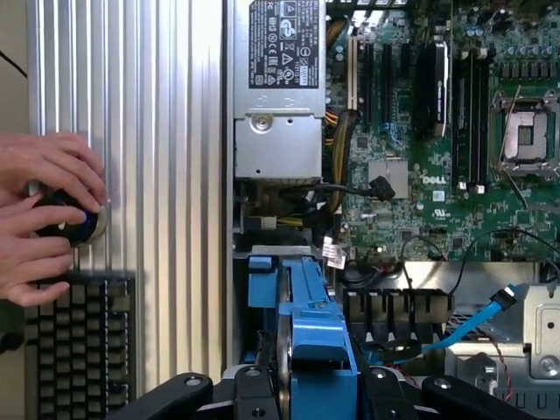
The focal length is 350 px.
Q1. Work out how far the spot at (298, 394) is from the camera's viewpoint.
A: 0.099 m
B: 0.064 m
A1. A

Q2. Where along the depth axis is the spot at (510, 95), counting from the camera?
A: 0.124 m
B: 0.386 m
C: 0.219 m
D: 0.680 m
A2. B

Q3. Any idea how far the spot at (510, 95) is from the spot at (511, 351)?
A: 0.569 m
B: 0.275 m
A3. B

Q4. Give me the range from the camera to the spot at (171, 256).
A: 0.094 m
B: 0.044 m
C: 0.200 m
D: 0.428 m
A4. D

